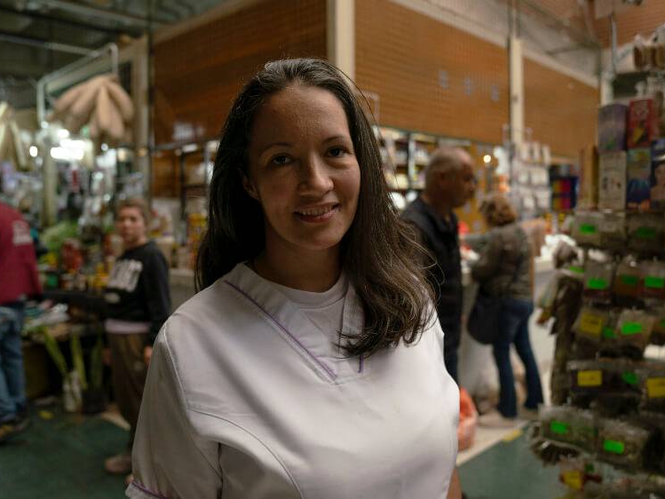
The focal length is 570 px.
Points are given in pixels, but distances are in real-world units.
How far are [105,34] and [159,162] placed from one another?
16.2 ft

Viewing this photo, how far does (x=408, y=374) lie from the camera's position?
1119 mm

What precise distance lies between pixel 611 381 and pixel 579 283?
0.48 m

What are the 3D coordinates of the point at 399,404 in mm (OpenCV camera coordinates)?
(123, 285, 1043)

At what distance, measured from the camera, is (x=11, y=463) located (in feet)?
12.1

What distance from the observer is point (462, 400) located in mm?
3839

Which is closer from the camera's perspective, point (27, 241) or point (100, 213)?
point (27, 241)

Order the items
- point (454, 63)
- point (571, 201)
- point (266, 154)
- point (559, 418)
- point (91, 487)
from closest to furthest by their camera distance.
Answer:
1. point (266, 154)
2. point (559, 418)
3. point (91, 487)
4. point (454, 63)
5. point (571, 201)

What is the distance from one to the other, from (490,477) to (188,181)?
3956mm

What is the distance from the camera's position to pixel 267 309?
3.41 feet

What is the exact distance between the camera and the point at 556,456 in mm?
2734

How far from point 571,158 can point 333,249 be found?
7.28m

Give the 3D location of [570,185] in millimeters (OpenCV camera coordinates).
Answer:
(3415, -924, 8067)

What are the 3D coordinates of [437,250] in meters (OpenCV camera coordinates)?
(0.52, 0.01, 2.82)

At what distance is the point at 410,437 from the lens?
3.35 ft

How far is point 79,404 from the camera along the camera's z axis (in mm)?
4709

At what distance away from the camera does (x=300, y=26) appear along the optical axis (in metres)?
3.94

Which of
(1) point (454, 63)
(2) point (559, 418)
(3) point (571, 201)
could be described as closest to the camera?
(2) point (559, 418)

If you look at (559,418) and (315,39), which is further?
(315,39)

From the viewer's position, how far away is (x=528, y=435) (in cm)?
279

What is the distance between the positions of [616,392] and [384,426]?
6.53 feet

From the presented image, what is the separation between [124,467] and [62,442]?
81 centimetres

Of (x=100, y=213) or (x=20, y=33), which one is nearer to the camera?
(x=100, y=213)
